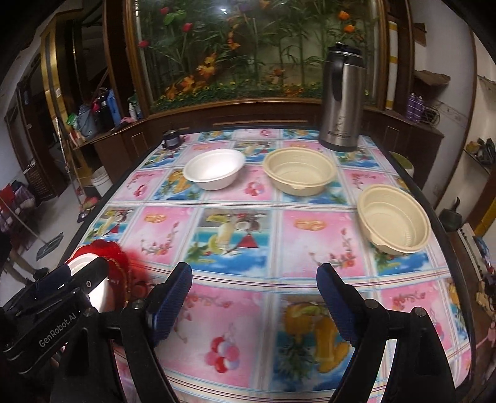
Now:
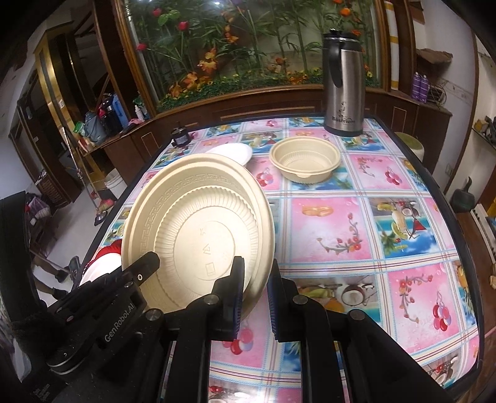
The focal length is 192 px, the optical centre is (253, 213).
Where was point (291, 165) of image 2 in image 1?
[285, 175]
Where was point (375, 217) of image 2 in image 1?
hidden
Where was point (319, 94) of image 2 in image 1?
[314, 108]
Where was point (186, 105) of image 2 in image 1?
[179, 108]
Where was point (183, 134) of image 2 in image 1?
[174, 136]
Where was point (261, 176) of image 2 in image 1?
[252, 186]
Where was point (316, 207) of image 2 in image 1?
[308, 221]
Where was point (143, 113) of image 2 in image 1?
[136, 112]
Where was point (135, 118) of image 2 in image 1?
[128, 116]
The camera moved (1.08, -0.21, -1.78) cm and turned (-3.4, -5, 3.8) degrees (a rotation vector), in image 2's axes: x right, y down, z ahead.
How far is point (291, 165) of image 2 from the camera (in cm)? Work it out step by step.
Match in image 1: (285, 175)
Lens distortion: small
With the camera's turn undone = (285, 175) rotated by (3.4, 5, -3.8) degrees = (300, 160)
Disparity in x = 300 - 291 = 9 px, too small to triangulate
Depth ≈ 41.3 cm
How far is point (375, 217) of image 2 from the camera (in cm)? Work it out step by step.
Match in image 1: hidden, so can't triangulate
Depth ≈ 28.0 cm
